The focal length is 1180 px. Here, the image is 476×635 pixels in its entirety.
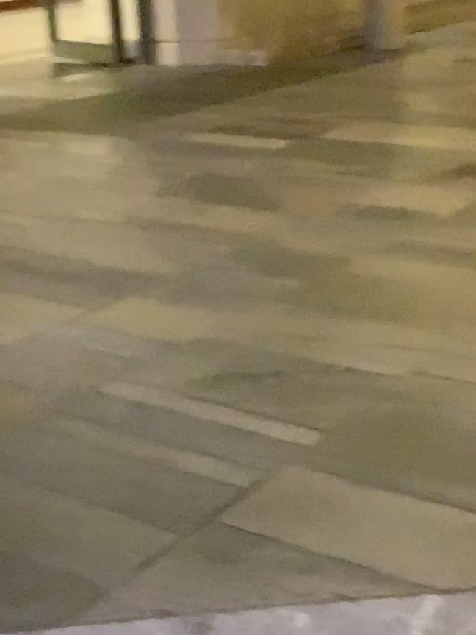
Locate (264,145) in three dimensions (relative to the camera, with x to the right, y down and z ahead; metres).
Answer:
(0.09, -0.57, 4.03)

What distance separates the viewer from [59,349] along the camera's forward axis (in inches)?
89.1

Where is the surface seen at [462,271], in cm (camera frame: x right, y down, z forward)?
(49, -10, 262)

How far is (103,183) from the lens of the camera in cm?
355

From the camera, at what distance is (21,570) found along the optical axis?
1503 millimetres

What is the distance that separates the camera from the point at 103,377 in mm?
2118

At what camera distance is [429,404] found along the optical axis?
1.93 m

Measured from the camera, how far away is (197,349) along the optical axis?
2.23 metres

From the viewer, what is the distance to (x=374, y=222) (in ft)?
10.0

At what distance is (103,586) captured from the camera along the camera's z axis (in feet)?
4.79

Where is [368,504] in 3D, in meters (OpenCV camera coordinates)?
(0.18, 0.26, 1.63)

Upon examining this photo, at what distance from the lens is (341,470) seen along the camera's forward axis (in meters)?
1.72
